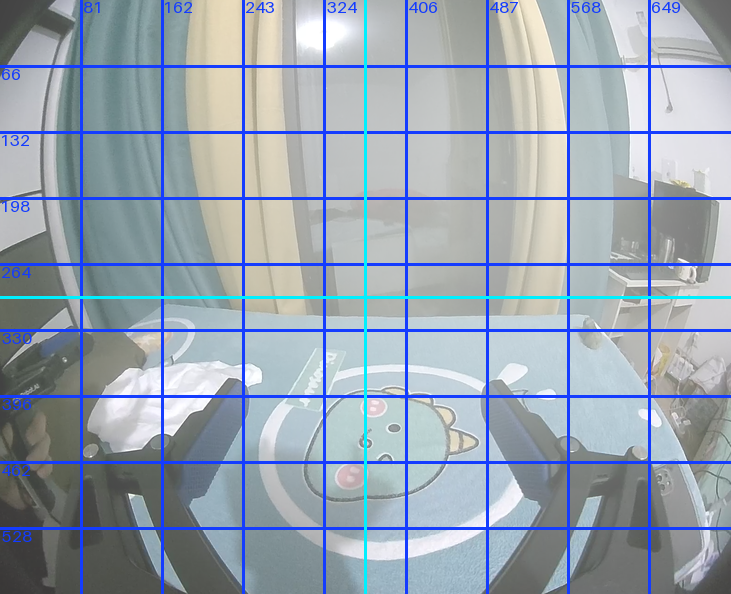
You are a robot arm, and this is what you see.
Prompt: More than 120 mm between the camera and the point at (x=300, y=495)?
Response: yep

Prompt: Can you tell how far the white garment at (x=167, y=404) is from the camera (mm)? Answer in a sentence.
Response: That's 304 mm.

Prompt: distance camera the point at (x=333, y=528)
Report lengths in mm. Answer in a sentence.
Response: The camera is 215 mm from the point at (x=333, y=528).

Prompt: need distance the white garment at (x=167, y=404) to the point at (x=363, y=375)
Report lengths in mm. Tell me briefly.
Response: Approximately 304 mm.

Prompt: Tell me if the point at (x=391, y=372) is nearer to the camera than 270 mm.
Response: nope

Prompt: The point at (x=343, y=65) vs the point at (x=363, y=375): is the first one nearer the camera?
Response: nope

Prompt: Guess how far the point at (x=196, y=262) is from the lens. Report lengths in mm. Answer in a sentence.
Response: The camera is 662 mm from the point at (x=196, y=262).

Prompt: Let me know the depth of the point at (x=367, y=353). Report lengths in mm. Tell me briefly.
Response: About 498 mm.

